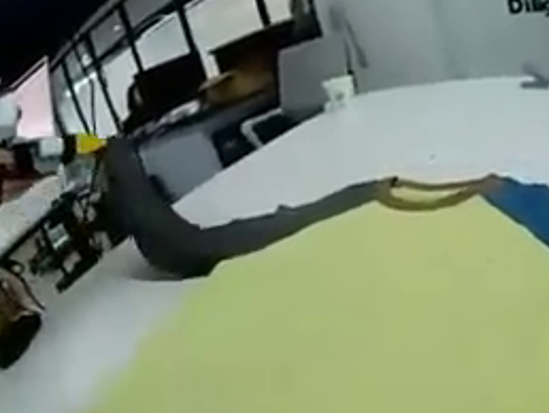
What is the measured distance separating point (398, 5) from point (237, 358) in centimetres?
256.4

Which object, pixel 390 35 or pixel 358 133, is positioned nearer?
pixel 358 133

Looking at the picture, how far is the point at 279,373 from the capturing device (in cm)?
29.0

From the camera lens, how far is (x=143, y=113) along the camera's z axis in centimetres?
301.8

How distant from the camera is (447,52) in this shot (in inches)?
96.58

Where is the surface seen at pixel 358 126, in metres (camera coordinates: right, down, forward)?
(0.162, -0.164, 0.893)

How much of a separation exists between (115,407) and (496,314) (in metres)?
0.30

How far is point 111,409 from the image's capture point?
0.33 m

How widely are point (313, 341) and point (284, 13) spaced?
12.675 ft

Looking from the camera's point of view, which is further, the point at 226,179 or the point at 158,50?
the point at 158,50

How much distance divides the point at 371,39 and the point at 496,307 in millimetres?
2590

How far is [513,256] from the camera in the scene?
30.5cm

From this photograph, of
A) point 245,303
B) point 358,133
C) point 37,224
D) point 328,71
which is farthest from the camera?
point 328,71

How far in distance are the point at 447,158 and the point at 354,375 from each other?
0.39 m

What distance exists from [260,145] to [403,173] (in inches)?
78.20

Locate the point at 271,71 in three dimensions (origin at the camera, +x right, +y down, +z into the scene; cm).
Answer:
(-5.2, -81.4, 263.8)

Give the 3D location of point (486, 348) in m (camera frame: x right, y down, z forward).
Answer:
(0.125, 0.082, 0.236)

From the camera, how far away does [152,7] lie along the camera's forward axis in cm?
456.9

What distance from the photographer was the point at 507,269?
29.5 centimetres

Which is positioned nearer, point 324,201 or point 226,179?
point 324,201

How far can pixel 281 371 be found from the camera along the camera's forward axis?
293 millimetres

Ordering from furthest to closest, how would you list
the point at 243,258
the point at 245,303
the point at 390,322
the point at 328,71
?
the point at 328,71 → the point at 243,258 → the point at 245,303 → the point at 390,322

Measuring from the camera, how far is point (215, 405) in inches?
11.28
